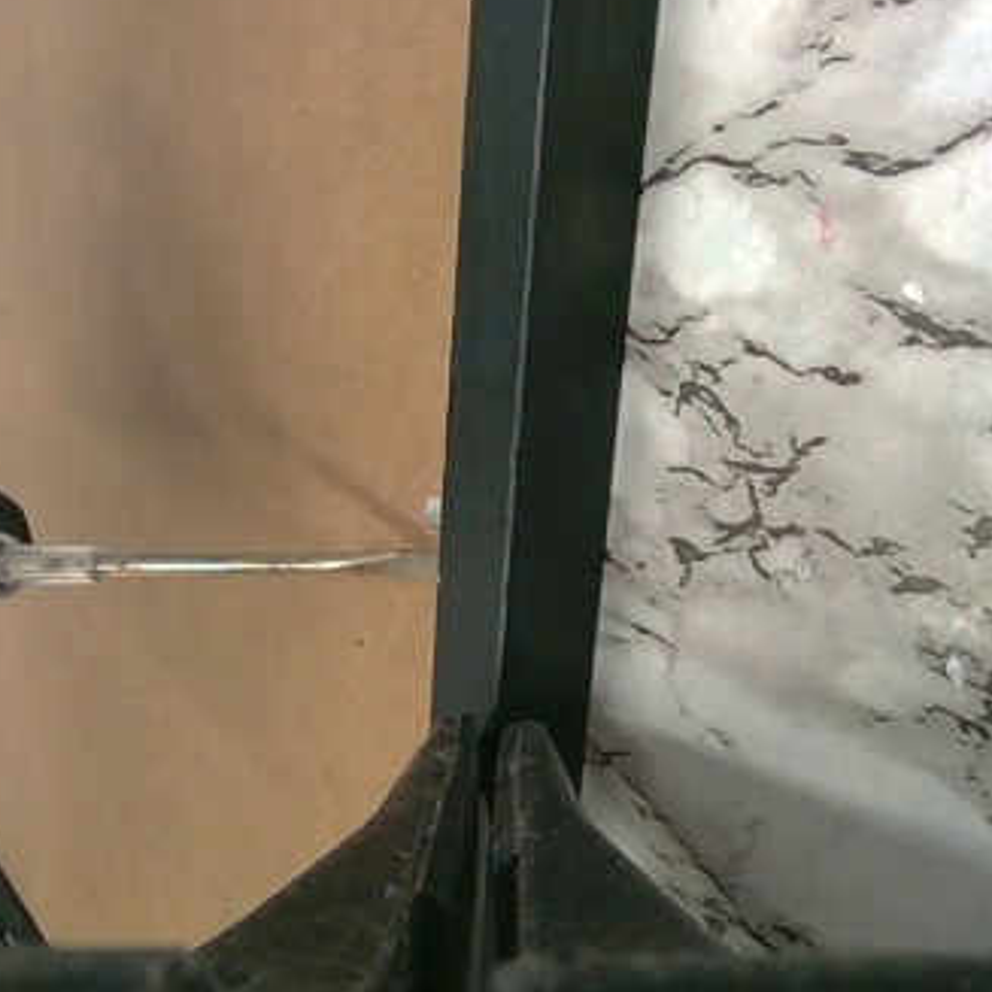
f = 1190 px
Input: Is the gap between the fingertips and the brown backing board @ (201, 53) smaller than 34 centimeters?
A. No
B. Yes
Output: B.
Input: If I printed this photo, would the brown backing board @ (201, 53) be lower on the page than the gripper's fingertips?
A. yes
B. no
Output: B.
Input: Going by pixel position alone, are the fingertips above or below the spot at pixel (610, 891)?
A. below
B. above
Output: B.
